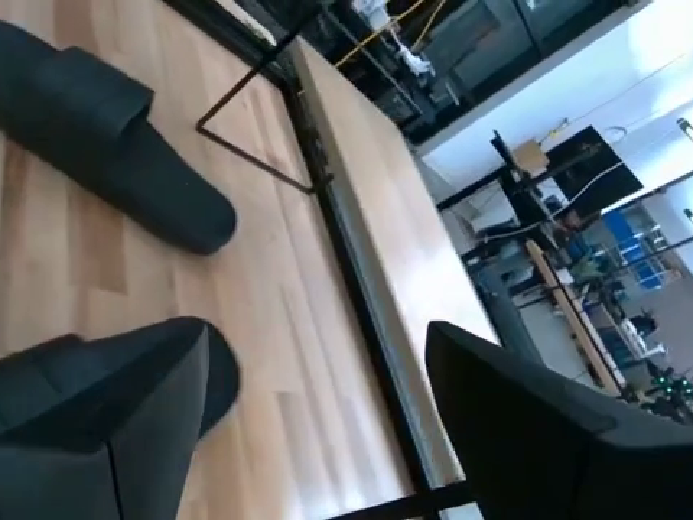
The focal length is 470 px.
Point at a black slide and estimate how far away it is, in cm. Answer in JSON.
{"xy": [90, 123], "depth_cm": 31.3}
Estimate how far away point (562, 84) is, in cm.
446.2
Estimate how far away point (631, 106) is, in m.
4.443
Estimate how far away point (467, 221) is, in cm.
443.9
